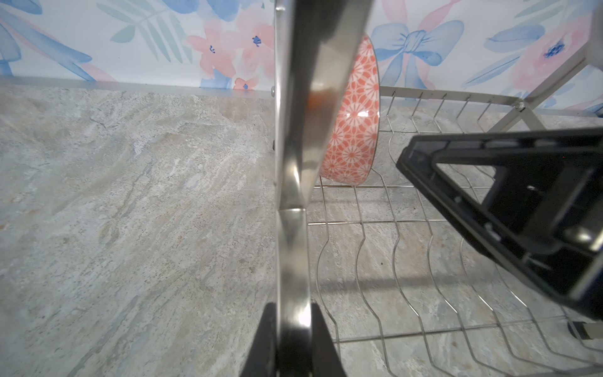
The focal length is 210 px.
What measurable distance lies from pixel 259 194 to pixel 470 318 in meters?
0.256

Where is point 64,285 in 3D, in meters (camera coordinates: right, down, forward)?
(-0.210, 0.077, 0.191)

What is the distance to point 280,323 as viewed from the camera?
0.070 metres

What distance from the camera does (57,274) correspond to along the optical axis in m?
0.194

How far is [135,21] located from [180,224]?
0.865ft

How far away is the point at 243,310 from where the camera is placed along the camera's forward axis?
0.648ft

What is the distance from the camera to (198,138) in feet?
0.937

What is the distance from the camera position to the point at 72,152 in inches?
10.00

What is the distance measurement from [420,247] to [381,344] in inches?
4.31

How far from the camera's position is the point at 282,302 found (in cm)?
7.1

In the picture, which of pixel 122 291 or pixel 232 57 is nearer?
pixel 122 291

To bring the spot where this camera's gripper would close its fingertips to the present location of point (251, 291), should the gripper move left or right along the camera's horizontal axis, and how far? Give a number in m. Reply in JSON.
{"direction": "left", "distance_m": 0.043}

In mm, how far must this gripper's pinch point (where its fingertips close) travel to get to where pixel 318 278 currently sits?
130

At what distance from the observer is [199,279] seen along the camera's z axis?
0.205 meters

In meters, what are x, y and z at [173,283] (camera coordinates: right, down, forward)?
(-0.118, 0.080, 0.201)

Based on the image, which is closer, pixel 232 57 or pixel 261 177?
pixel 261 177

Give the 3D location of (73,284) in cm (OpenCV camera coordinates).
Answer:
(-20.3, 7.7, 19.2)

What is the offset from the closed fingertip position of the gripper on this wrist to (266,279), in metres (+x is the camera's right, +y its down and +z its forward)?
(-0.030, 0.030, 0.118)

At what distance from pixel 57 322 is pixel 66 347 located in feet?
0.074

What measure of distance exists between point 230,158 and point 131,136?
0.428 feet

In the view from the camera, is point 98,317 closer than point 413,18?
Yes

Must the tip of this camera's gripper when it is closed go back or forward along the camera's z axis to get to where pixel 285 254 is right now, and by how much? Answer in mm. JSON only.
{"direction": "back", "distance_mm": 18}

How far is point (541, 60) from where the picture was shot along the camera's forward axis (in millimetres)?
368

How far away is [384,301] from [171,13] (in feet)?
1.359

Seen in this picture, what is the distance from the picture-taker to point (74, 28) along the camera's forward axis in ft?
0.920

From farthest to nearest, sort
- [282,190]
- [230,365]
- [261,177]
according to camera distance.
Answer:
[261,177]
[230,365]
[282,190]

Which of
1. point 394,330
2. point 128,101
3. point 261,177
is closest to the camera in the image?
point 394,330
